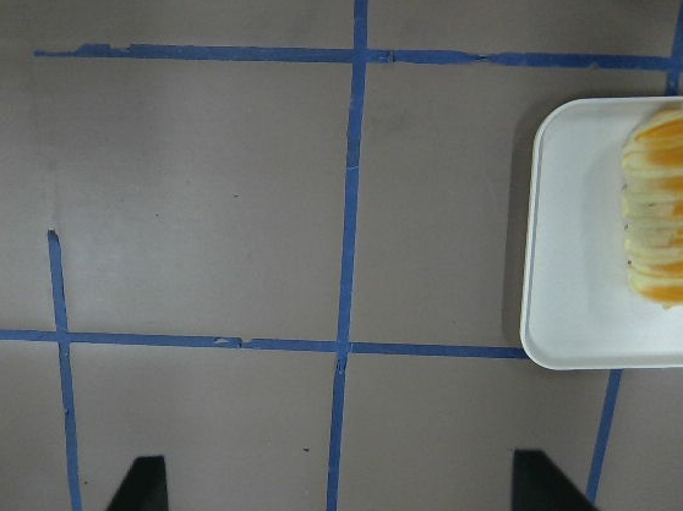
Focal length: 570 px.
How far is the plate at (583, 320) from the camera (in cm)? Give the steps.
Physical span ≈ 22.4 cm
Opposite edges: (601, 99), (601, 368)
Span in the image = 368 − 99 = 269 px
Depth = focal length × physical span ÷ span in the image = 570 × 22.4 ÷ 269 = 47.5 cm
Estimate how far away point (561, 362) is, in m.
0.483
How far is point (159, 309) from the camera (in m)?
0.489
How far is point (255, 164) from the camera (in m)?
0.453
